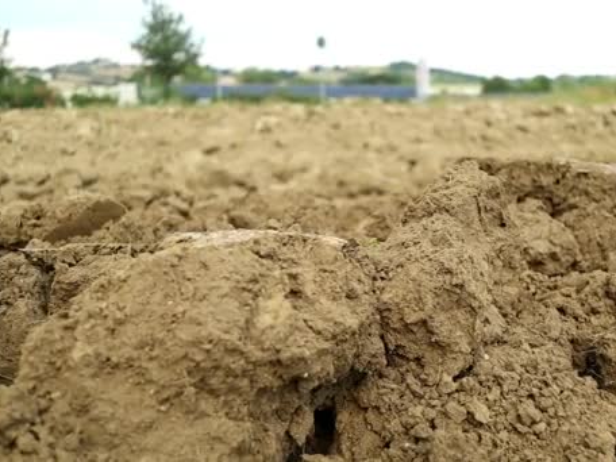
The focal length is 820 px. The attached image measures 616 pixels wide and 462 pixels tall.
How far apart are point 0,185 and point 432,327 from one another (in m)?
5.50

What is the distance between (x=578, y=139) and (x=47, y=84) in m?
14.5

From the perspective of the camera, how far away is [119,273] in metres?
2.02

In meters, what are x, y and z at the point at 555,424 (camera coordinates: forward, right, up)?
(2.11, 0.64, -0.50)

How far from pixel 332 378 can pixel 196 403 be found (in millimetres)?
356

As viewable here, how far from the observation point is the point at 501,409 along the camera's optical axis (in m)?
2.13

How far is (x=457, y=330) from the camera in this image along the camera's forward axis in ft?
7.26

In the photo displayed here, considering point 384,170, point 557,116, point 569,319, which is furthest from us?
point 557,116

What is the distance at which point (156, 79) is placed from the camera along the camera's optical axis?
26.0m

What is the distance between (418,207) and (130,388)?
1287mm

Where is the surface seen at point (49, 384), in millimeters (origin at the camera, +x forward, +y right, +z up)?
(1859, -577, -342)

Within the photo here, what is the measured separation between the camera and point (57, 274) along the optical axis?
248 centimetres

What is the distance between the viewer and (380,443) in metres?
2.10

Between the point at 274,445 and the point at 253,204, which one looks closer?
the point at 274,445

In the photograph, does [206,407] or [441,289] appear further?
[441,289]

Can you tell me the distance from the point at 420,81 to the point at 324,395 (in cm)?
1988

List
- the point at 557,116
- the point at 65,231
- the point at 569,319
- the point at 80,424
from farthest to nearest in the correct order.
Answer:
the point at 557,116
the point at 65,231
the point at 569,319
the point at 80,424

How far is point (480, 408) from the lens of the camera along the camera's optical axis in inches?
82.7

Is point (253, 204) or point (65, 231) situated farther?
point (253, 204)

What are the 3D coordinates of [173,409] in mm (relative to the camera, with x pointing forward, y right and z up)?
(1833, -297, -396)

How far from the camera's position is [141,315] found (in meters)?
1.91

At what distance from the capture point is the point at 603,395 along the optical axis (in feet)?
7.53

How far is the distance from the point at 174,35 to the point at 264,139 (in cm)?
1940
